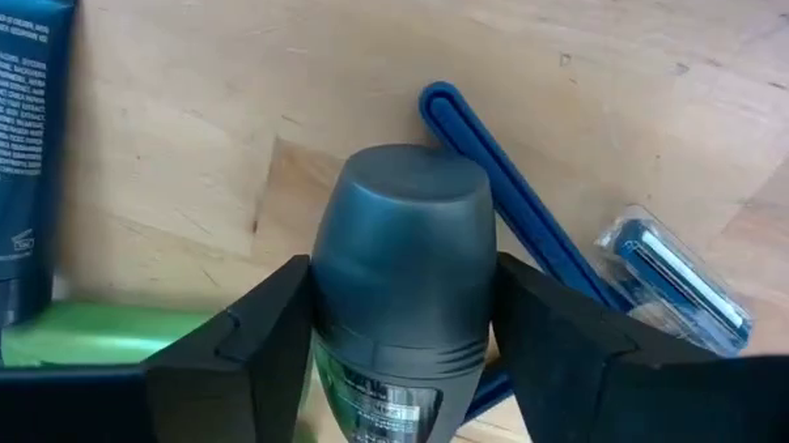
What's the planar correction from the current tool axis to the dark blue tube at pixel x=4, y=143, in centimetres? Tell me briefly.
You'd move 10.9 centimeters left and 3.3 centimeters up.
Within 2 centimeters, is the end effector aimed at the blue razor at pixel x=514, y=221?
no
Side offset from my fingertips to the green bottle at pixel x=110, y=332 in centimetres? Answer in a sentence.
I need to move sideways to line up with the green bottle at pixel x=110, y=332, and the move is 9.2 centimeters left.
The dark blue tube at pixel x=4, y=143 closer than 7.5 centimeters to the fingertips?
no
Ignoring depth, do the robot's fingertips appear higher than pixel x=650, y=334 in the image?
Yes.
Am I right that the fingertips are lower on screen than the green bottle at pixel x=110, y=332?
No.
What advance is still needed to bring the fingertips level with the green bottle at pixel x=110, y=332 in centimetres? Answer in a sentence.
The forward offset of the green bottle at pixel x=110, y=332 from the gripper's fingertips along the approach axis is 1.5 centimeters.
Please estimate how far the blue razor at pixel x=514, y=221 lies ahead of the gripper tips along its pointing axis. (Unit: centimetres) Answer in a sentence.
Looking down the gripper's axis, the fingertips are behind the blue razor at pixel x=514, y=221 by 0.5 centimeters.
